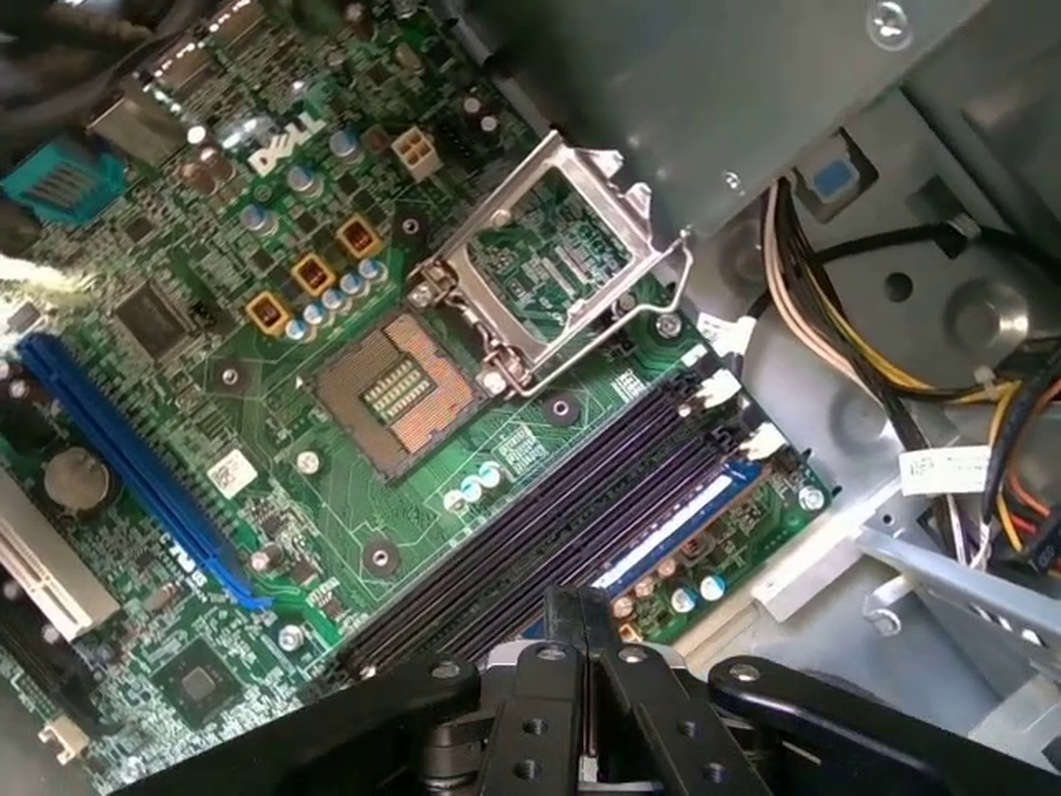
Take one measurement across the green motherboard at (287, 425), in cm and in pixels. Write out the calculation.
Actual size ≈ 15.5 cm
Edge pixels: (100, 217), (421, 574)
Size in the image = √((421 - 100)² + (574 - 217)²) = 480 px
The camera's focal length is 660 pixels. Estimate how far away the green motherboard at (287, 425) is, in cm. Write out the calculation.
Distance from the camera = focal length × actual size / size in the image = 660 × 15.5 / 480 = 21.3 cm
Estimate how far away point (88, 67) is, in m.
0.15
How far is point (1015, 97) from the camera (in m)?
0.19
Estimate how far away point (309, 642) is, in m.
0.21
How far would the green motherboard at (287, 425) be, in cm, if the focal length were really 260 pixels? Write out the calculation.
Distance from the camera = focal length × actual size / size in the image = 260 × 15.5 / 480 = 8.4 cm
